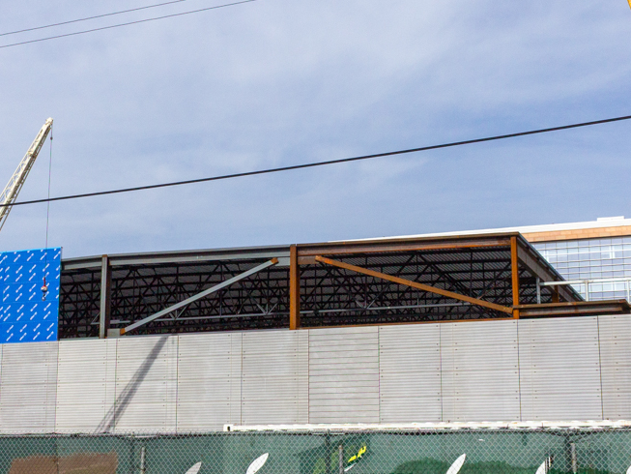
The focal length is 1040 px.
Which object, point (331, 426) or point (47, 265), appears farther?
point (47, 265)

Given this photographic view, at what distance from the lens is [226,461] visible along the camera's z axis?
44.8 feet

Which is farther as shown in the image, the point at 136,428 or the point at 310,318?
the point at 310,318

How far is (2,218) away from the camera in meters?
39.3

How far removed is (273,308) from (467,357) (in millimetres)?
17862

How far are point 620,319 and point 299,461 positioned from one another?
20495 millimetres

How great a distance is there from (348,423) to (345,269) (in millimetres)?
6999

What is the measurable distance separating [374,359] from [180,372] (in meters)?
6.91

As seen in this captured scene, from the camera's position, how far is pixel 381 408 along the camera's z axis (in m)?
33.4

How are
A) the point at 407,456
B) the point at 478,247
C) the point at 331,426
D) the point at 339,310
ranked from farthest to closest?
the point at 339,310 > the point at 478,247 > the point at 331,426 > the point at 407,456

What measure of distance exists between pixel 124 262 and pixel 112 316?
33.1 ft

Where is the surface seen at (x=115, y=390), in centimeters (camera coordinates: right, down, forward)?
(-703, 538, 3630)

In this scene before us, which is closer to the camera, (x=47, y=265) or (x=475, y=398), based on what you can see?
(x=475, y=398)

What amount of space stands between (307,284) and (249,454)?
32.6 metres

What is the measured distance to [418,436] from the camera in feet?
42.2

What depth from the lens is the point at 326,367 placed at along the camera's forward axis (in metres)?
34.1

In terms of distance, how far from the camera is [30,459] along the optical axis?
48.2ft

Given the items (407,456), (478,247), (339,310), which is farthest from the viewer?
(339,310)

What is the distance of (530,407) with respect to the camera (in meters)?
32.1

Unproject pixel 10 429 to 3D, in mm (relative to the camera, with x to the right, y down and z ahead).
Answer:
(-11179, 7029, 37716)

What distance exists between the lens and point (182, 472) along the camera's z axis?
45.4 ft

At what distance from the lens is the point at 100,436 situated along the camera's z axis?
1433 cm

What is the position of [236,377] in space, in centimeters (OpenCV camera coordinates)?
(-269, 476, 3510)
